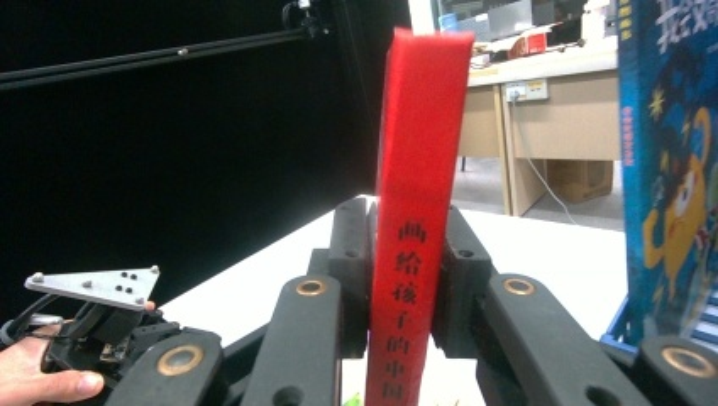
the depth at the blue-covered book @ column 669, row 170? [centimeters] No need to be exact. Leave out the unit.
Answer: 20
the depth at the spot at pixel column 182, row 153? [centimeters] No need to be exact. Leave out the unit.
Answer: 117
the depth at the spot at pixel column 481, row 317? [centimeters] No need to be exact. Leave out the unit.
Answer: 7
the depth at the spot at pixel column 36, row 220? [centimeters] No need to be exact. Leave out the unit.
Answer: 94
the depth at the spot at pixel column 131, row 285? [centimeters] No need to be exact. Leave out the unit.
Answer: 29
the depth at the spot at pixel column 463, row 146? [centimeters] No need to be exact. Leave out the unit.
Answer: 184
